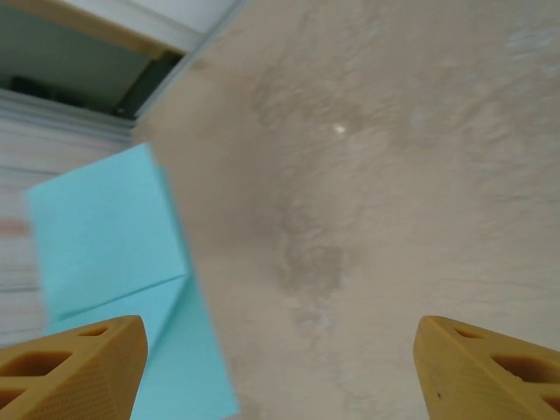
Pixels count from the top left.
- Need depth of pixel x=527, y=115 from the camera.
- 8.0 in
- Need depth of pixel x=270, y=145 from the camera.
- 15.3 in
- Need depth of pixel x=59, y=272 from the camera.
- 9.2 in
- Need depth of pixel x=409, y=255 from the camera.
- 9.9 in
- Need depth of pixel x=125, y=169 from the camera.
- 9.7 in
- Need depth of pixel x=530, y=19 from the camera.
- 8.2 in
